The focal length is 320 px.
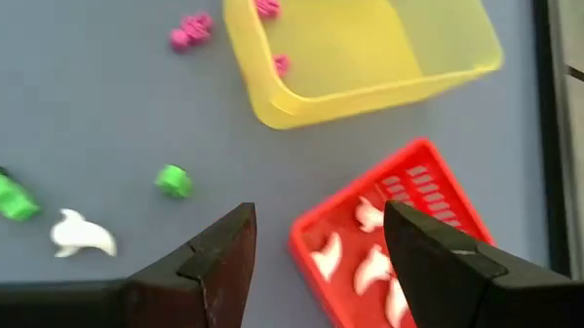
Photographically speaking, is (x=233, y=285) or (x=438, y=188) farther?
(x=438, y=188)

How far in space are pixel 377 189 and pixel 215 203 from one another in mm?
120

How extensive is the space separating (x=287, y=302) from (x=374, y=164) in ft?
0.406

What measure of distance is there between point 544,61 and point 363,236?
31.1 cm

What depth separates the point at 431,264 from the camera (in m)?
0.077

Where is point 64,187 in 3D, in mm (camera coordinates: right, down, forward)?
(-129, 13, 177)

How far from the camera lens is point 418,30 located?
28.7 cm

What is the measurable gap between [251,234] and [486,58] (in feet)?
0.792

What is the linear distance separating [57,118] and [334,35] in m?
0.212

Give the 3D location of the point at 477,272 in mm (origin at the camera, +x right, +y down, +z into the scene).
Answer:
(36, 21, 62)

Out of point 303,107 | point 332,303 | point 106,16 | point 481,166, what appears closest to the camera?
point 332,303

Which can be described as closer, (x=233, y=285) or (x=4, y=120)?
(x=233, y=285)

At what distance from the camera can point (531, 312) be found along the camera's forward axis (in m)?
0.050

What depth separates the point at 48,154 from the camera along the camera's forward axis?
0.585 ft

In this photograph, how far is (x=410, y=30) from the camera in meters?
0.293

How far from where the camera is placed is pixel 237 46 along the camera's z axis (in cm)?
22.8

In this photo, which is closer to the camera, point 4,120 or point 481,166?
point 4,120

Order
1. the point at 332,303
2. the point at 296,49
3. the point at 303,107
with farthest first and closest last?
1. the point at 296,49
2. the point at 303,107
3. the point at 332,303

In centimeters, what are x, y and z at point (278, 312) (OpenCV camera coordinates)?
(-0.9, 9.5, 20.0)

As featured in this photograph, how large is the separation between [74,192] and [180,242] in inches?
2.61

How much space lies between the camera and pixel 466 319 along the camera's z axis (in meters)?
0.065

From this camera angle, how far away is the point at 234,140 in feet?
0.719

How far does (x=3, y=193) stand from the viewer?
0.503ft
